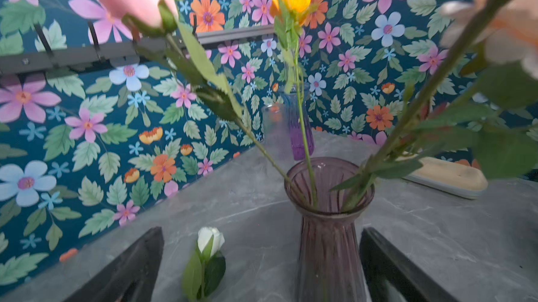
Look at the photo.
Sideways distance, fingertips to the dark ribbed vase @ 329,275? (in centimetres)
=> Right by 8.0 centimeters.
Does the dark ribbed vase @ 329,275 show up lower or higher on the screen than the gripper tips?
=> Lower.
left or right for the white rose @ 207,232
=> Left.
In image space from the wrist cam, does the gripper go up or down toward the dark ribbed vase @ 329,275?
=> Down.
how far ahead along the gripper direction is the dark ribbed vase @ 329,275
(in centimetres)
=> Approximately 7.5 centimeters.
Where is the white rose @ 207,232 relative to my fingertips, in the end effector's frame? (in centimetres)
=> Left by 10.8 centimeters / down by 27.2 centimeters / forward by 21.1 centimeters.
